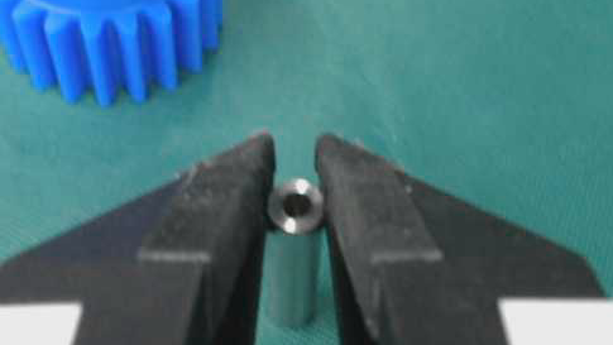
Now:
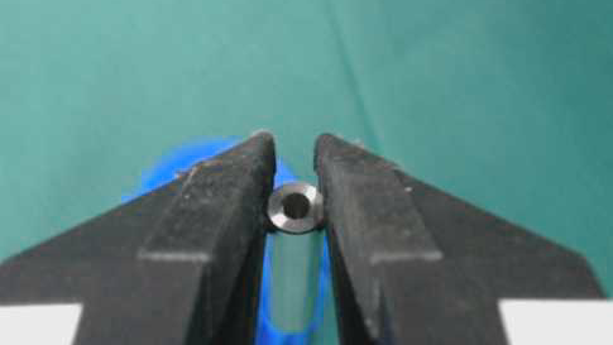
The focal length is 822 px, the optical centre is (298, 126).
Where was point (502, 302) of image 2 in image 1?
on the gripper
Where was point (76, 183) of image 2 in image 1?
out of view
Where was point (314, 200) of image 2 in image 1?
moved
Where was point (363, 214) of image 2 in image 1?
on the gripper
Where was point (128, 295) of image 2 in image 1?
on the gripper
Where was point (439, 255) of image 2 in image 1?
on the gripper
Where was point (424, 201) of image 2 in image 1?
on the gripper
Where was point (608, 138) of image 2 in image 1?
out of view
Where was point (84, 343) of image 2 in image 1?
on the gripper
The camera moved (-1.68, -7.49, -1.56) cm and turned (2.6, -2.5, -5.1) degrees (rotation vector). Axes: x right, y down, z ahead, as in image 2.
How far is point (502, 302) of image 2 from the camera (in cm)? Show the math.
Match in image 1: it moves with the camera, so can't triangulate
Depth ≈ 7.6 cm
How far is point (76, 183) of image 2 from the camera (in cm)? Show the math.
Match in image 1: out of view, so can't triangulate
Depth ≈ 28.4 cm
